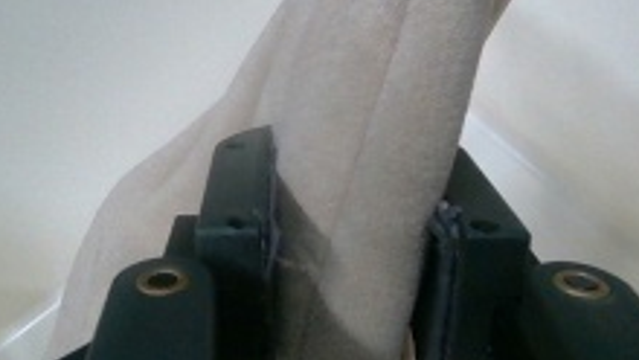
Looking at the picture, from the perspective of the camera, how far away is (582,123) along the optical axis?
0.696ft

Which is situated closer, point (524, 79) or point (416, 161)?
point (416, 161)

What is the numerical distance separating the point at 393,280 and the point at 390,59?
29mm

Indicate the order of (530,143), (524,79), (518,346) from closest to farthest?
(518,346), (524,79), (530,143)

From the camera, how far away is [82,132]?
217mm

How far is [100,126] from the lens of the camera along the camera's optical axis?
0.22 metres

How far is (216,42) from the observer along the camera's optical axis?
22.7cm

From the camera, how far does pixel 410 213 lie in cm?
8.3

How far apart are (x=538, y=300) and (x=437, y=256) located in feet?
0.05

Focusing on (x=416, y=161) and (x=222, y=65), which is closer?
(x=416, y=161)

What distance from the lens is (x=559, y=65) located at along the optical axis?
0.661ft

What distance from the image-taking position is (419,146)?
8.2 centimetres

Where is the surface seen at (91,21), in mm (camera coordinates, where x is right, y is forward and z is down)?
(-72, 192, -50)

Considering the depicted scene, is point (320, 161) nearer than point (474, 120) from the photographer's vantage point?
Yes

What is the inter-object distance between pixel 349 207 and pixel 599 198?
17.4cm

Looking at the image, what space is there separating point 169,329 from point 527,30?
0.573 ft

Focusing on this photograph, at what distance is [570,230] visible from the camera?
23.5cm

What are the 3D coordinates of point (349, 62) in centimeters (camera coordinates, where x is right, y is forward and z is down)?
(0.4, 8.4, -1.6)

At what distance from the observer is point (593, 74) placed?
0.625 ft

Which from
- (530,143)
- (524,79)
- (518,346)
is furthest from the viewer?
(530,143)

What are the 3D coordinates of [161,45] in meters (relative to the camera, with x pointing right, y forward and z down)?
(-0.055, 0.213, -0.047)
